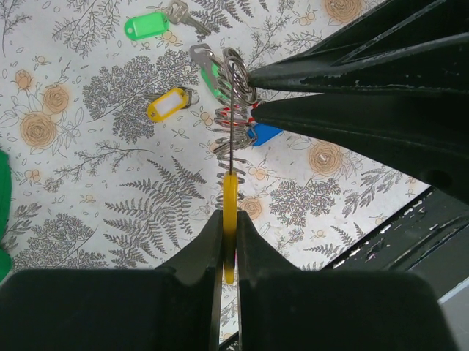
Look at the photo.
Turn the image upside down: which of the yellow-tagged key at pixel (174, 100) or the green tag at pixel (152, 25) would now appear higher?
the yellow-tagged key
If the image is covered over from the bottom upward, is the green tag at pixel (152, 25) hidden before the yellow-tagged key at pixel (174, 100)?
no
